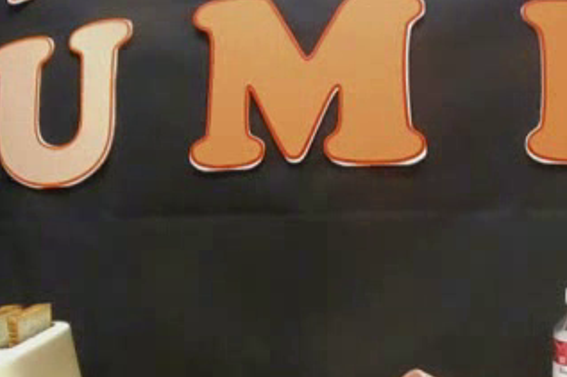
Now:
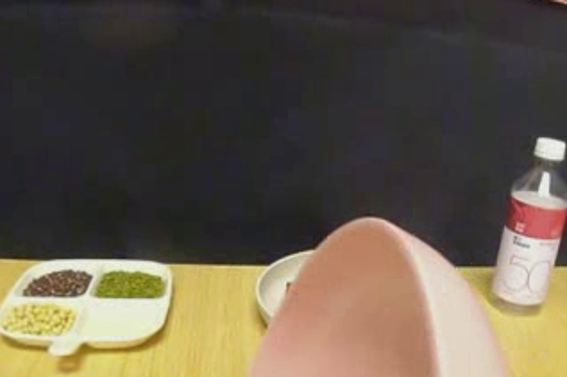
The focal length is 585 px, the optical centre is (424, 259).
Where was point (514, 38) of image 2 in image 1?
[548, 204]
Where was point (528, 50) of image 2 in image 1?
[561, 210]
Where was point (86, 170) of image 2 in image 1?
[226, 342]
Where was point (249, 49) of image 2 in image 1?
[341, 241]
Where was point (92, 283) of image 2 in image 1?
out of view
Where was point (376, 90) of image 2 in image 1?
[445, 262]
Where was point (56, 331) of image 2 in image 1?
out of view
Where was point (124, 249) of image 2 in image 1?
out of view
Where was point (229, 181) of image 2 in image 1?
[341, 345]
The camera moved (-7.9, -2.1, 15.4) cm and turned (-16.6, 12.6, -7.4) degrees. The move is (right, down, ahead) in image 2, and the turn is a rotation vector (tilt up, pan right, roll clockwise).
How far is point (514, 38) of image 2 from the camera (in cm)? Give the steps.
Same point in image 1: (548, 204)
Lens distortion: too large to triangulate
Estimated depth: about 62.4 cm
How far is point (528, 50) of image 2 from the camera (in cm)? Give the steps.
Same point in image 1: (561, 210)
Lens distortion: too large to triangulate
Estimated depth: about 63.4 cm
